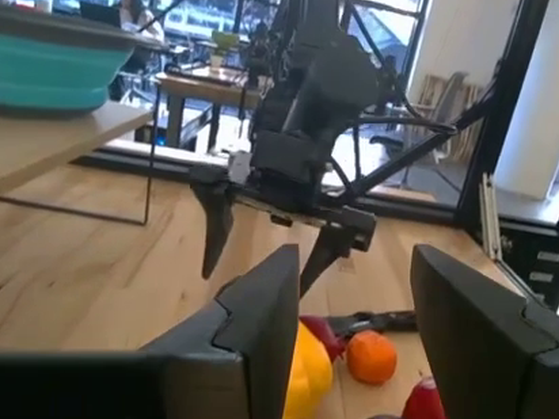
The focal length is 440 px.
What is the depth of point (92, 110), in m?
0.419
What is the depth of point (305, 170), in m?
0.358
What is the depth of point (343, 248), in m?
0.389
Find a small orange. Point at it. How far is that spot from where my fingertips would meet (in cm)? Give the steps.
Where the fingertips would meet: pixel (363, 264), depth ≈ 11.0 cm
Small orange: pixel (372, 358), depth ≈ 35.8 cm
Ahead = object depth − fingertip depth = 35.8 − 11.0 = 24.8 cm
Right of the fingertips ≈ 3.0 cm
Down from the fingertips ≈ 12.0 cm
Straight-line distance = √(ahead² + right² + down²) = √(24.8² + 3.0² + 12.0²) = 27.7 cm
